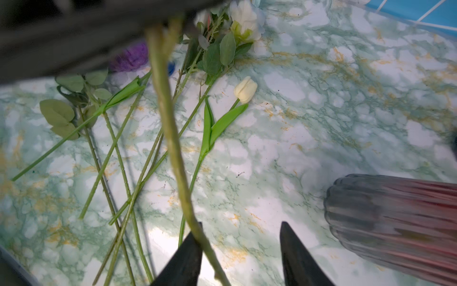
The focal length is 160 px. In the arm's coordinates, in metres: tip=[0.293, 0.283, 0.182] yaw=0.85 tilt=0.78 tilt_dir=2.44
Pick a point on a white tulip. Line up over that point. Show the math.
White tulip: pixel (245, 89)
Going straight down, the gripper lands at: (239, 209)
Gap right in the image ≈ 0.010 m
Gap up in the image ≈ 0.189 m
Image right, in the arm's axes = (cos(yaw), sin(yaw)) = (cos(0.85), sin(0.85)) = (0.660, 0.751)
Image up, in the arm's axes = (-sin(yaw), cos(yaw)) = (-0.751, 0.660)
Move = gap right × image right + gap up × image up = 0.010 × (0.660, 0.751) + 0.189 × (-0.751, 0.660) = (-0.135, 0.132) m
Target = tip + move = (0.293, 0.283) + (-0.135, 0.132) = (0.158, 0.415) m
Distance to move = √((-0.135)² + 0.132²) = 0.189 m
Already lined up (within 0.02 m)? 0.189 ≥ 0.02, so no
